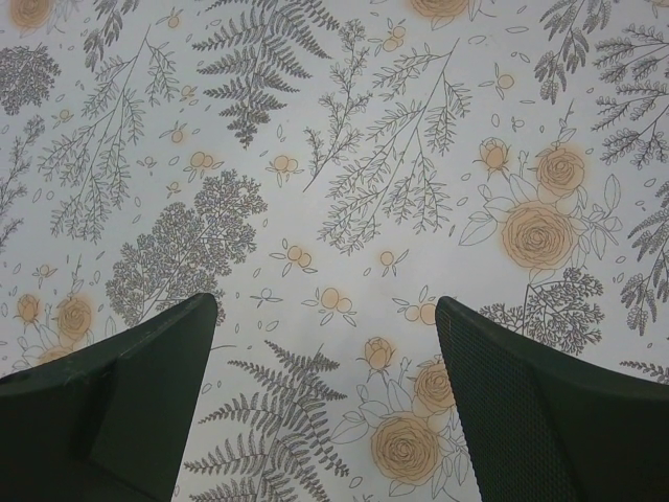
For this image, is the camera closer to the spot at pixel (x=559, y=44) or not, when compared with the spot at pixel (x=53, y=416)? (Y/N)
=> N
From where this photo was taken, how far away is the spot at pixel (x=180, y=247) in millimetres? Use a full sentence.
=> The distance between the lens and the spot at pixel (x=180, y=247) is 277 mm.
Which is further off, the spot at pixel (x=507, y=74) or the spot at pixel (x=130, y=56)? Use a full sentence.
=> Between the spot at pixel (x=507, y=74) and the spot at pixel (x=130, y=56), the greater distance from the camera belongs to the spot at pixel (x=130, y=56).
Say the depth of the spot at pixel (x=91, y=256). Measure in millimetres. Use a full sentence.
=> The camera depth at the spot at pixel (x=91, y=256) is 288 mm.
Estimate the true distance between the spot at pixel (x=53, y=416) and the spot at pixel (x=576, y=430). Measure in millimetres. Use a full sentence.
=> Measured in 3D, the distance from the spot at pixel (x=53, y=416) to the spot at pixel (x=576, y=430) is 83 mm.
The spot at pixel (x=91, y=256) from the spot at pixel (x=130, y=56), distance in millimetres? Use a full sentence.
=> The direct distance between the spot at pixel (x=91, y=256) and the spot at pixel (x=130, y=56) works out to 150 mm.
